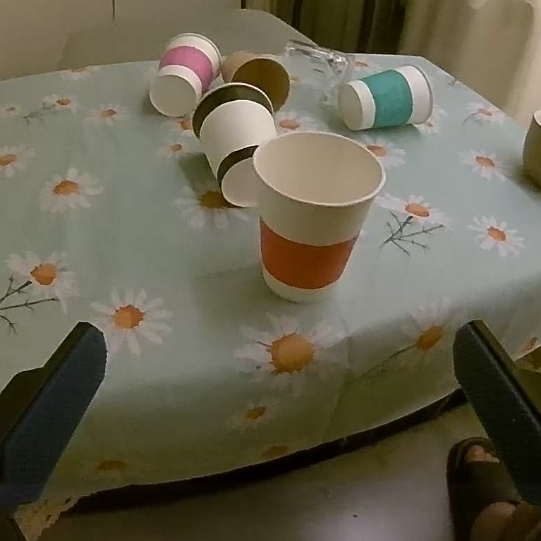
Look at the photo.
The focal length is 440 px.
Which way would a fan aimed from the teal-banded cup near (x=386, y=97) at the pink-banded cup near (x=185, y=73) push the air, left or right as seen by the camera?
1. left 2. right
1.
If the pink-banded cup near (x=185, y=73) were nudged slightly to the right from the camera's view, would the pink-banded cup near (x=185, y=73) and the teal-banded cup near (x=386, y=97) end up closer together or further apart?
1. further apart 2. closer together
2.
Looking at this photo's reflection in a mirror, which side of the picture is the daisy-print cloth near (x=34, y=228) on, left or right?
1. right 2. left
1.
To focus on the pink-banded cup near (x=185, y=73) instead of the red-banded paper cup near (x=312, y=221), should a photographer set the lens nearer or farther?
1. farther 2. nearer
1.
